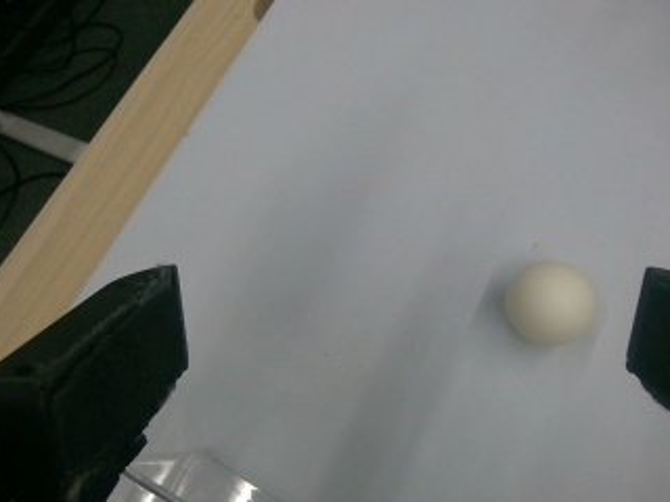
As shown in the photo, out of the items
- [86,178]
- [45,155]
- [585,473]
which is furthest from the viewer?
[45,155]

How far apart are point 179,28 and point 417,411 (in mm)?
380

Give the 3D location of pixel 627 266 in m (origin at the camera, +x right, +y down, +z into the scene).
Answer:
(0.153, 0.008, 0.227)

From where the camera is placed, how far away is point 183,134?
1.186ft

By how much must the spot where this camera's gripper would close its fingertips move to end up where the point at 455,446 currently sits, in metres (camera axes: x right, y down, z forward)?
(0.042, 0.089, 0.106)

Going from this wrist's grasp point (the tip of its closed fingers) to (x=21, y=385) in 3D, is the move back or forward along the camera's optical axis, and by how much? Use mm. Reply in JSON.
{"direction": "back", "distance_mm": 58}

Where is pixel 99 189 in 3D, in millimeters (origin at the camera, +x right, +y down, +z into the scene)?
(-182, -48, 366)

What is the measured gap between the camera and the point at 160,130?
0.371m

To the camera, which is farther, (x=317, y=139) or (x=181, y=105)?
(x=181, y=105)

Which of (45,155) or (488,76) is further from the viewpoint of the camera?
(45,155)

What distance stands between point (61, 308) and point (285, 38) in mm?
253

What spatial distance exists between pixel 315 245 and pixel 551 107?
16.9cm

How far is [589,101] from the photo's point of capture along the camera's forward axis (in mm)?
266

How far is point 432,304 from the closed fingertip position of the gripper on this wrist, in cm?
14.1

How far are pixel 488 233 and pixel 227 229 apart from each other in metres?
0.163

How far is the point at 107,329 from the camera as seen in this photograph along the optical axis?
0.067m

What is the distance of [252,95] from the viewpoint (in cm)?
33.3

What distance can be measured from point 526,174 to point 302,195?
0.137 m

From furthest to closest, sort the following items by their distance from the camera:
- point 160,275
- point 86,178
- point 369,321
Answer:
point 86,178 > point 369,321 > point 160,275

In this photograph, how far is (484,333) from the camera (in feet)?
0.768

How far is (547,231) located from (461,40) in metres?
0.150

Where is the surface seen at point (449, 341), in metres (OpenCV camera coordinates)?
(0.061, 0.048, 0.237)

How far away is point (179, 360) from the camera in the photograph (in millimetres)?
85

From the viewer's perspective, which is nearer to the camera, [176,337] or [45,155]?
[176,337]

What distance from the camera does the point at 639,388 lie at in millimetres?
207

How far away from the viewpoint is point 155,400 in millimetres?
78

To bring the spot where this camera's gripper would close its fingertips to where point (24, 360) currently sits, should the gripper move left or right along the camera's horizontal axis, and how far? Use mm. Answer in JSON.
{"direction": "left", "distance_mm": 56}
